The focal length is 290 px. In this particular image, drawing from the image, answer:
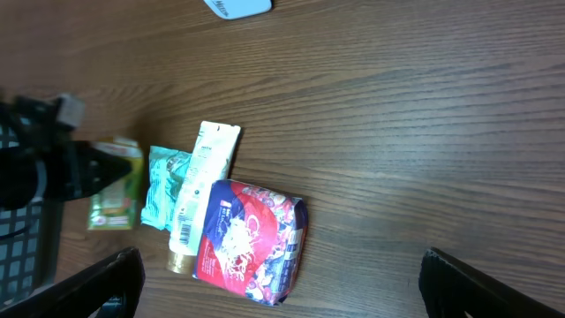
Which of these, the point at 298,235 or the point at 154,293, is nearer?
the point at 298,235

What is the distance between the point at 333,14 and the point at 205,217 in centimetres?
30.5

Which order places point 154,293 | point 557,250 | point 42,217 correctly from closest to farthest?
point 557,250, point 154,293, point 42,217

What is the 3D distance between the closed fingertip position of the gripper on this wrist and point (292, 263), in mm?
251

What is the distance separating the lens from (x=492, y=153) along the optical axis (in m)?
0.287

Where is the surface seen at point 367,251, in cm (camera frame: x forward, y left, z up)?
(33.3, -10.2, -10.9)

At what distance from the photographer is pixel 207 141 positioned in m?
0.409

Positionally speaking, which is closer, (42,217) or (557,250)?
(557,250)

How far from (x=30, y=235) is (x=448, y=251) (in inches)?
26.80

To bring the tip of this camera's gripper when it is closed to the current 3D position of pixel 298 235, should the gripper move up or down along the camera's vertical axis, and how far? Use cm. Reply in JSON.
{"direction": "down", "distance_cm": 5.4}

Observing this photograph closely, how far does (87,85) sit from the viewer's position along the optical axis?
0.567 meters

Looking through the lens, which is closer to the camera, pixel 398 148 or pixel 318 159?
pixel 398 148

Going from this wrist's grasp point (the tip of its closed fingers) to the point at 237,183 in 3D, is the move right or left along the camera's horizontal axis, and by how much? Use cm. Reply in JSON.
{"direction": "left", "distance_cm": 5.3}

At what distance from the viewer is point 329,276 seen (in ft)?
1.149

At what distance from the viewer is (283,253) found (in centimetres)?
32.0

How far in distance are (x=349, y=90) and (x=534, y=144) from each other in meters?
0.191

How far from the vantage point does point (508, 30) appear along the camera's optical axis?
0.286 meters

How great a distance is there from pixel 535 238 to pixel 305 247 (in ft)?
0.769

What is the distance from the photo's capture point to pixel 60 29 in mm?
616

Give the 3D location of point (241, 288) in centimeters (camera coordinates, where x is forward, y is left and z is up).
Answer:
(33.6, 4.5, -15.4)

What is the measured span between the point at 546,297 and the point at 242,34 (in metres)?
0.460

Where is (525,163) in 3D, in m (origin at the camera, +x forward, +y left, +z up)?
(0.276, -0.239, -0.006)

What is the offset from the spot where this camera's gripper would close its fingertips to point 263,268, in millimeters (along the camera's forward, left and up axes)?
(231, 18, -91)

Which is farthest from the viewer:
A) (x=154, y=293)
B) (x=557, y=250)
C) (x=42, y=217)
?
(x=42, y=217)

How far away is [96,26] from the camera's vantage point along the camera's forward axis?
56.4cm

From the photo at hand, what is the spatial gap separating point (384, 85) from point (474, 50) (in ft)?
0.307

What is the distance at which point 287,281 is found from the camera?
0.329 meters
